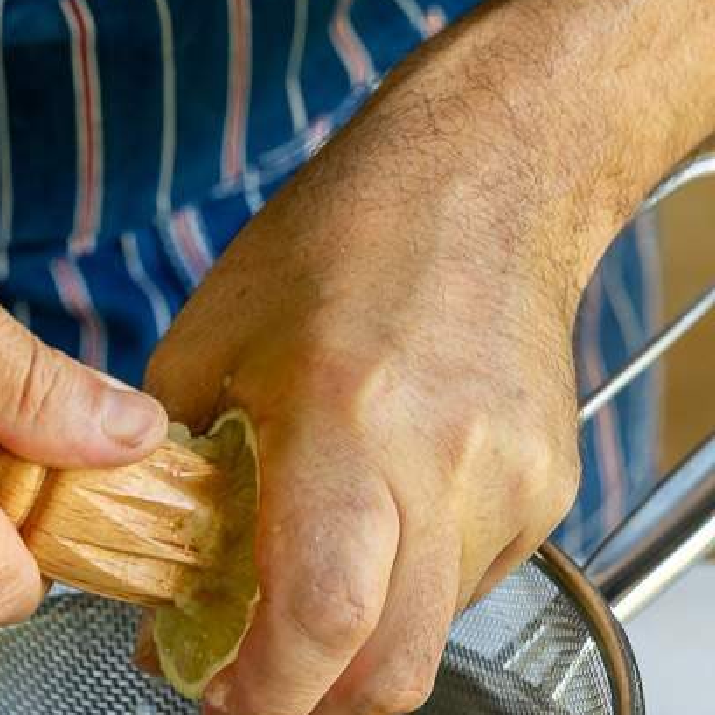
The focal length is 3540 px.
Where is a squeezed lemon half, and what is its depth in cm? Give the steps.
Location: (226, 577)
Edges: (191, 700), (247, 413)
Apparent span = sqrt((247 - 191)**2 + (700 - 413)**2) = 292 px
True span ~ 6.1 cm
Distance from the camera = focal length * true span / apparent span = 3540 * 6.1 / 292 = 74.0 cm
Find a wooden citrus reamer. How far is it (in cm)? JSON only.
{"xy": [112, 518], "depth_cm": 71.5}
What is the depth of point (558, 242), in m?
0.777
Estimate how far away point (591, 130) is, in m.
0.797
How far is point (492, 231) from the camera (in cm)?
76.0
